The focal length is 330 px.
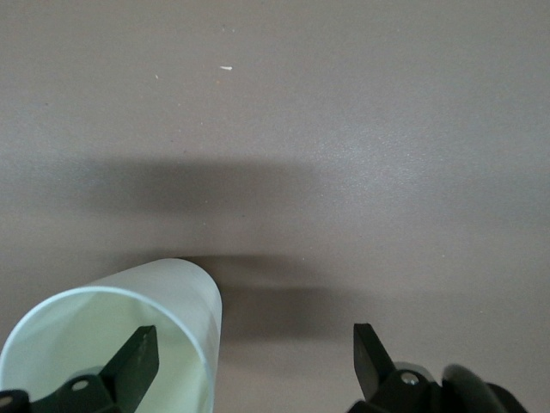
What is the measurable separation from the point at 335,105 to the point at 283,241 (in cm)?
8.2

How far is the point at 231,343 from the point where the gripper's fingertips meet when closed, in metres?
0.044

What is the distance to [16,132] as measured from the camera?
0.188 meters

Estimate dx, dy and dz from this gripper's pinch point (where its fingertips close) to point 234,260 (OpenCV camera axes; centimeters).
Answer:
(-1.4, -2.9, 2.9)

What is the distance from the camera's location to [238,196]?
19.0cm

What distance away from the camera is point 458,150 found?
18.5 centimetres

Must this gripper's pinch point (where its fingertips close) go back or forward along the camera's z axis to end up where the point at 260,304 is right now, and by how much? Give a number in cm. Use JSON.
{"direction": "forward", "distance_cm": 3.2}

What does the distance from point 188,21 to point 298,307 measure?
173mm

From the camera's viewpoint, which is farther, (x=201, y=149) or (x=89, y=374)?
(x=201, y=149)

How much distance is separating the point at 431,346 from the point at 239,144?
6.45 inches

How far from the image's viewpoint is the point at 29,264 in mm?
195

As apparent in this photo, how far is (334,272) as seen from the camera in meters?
0.193

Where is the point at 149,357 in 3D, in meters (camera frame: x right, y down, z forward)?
(-0.054, 0.063, 0.140)

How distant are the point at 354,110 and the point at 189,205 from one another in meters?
0.107

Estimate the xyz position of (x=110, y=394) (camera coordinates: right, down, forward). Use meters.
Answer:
(-0.056, 0.062, 0.110)

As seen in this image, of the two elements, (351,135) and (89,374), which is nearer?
(89,374)

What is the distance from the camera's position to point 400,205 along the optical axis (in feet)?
0.619

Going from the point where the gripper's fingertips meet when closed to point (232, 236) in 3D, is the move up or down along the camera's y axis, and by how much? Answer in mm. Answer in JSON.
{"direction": "up", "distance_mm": 43}

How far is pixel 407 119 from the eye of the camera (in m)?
0.184

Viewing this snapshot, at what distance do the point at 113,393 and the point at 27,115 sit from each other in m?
0.162

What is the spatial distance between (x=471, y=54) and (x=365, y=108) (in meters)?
0.064

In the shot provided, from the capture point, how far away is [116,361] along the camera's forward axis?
0.387 feet

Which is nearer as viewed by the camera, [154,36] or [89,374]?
[89,374]

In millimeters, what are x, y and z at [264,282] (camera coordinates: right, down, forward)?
(-7, 44, 194)

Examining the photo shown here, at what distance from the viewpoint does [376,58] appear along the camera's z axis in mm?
181
